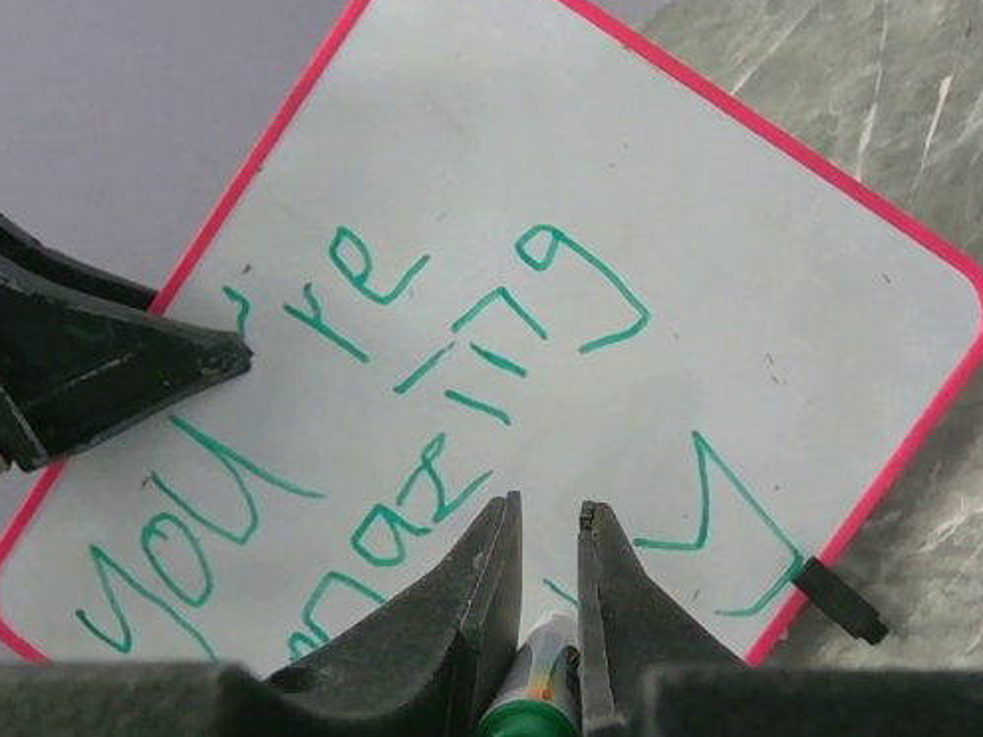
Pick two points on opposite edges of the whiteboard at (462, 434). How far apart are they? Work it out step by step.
Physical size: about 27.7 cm
Opposite edges: (191, 252), (773, 643)
Apparent size = sqrt((773 - 191)^2 + (643 - 252)^2) = 701 px
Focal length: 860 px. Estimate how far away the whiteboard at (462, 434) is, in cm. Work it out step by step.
Depth = focal length * physical size / apparent size = 860 * 27.7 / 701 = 34.0 cm
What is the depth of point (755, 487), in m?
0.329
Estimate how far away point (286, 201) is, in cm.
34.2
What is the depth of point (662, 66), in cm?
32.7
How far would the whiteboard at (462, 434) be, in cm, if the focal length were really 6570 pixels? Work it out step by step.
Depth = focal length * physical size / apparent size = 6570 * 27.7 / 701 = 259.6 cm
